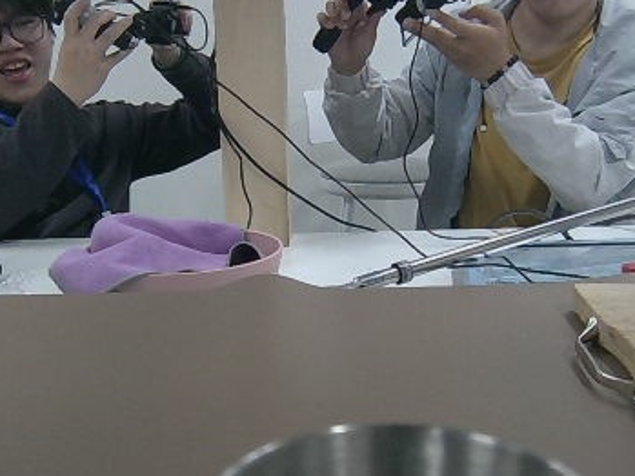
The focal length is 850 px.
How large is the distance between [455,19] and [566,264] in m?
0.404

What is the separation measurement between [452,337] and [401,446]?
33.2 cm

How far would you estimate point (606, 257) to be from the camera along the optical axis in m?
1.015

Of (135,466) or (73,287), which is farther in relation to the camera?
(73,287)

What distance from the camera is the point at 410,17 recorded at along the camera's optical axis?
4.003 ft

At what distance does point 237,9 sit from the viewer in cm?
118.3

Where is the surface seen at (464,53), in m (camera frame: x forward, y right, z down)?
(1.192, 0.202, -0.252)

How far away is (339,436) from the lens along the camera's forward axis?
203 millimetres

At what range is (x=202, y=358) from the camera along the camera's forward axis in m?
0.504

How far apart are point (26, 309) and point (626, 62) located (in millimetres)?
965

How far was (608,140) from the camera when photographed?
1214 millimetres

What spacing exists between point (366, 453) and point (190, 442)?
0.210 meters

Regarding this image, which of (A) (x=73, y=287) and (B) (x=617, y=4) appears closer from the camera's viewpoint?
(A) (x=73, y=287)

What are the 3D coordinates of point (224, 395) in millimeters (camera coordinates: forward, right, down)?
(448, -50, 84)

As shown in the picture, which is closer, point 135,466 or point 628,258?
point 135,466

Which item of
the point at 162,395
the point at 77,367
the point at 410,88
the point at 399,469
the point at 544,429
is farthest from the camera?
the point at 410,88

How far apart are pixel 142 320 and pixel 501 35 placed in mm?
781

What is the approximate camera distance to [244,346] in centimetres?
52.2

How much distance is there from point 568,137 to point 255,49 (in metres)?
0.446

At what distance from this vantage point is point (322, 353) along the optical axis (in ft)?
1.660

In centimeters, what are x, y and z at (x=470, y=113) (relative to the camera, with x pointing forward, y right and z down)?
(135.0, 23.9, -19.4)

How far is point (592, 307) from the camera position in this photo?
1.721 feet

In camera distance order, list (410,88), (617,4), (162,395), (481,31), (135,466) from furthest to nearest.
(410,88) → (617,4) → (481,31) → (162,395) → (135,466)
